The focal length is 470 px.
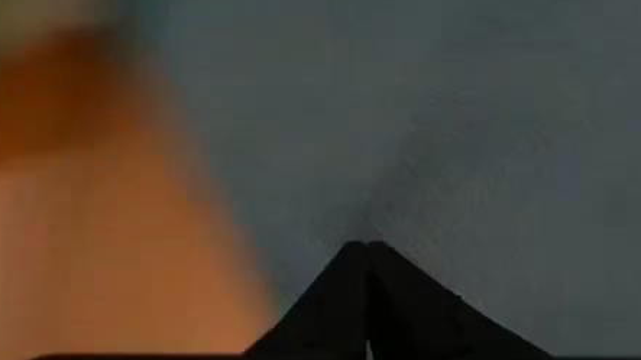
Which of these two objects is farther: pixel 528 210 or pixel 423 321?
pixel 528 210

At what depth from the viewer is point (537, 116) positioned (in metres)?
0.099

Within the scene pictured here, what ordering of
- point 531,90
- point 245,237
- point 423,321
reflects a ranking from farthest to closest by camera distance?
point 245,237 > point 531,90 > point 423,321

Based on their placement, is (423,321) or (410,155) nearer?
(423,321)

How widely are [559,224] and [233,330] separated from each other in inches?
3.37

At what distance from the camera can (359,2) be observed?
100 millimetres

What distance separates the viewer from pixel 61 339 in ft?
0.452

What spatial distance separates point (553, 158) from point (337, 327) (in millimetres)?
65

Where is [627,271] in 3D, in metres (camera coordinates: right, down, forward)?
(0.069, 0.021, 0.103)

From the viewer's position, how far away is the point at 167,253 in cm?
12.4

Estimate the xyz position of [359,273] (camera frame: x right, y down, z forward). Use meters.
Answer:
(0.007, 0.017, 0.086)

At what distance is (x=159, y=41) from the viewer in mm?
109

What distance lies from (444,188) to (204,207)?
0.059 metres

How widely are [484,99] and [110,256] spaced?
0.340ft

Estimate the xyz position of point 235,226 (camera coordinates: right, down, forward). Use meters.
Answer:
(-0.021, 0.012, 0.118)

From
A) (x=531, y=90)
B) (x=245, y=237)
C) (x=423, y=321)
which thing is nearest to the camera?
(x=423, y=321)

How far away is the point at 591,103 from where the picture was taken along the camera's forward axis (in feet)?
0.316

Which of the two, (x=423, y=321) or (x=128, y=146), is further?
(x=128, y=146)

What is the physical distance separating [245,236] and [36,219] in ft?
0.197

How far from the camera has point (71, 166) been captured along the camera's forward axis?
12.3cm

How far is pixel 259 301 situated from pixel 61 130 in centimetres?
6.7

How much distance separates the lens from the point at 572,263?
0.105m

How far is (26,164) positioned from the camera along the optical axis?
0.125m
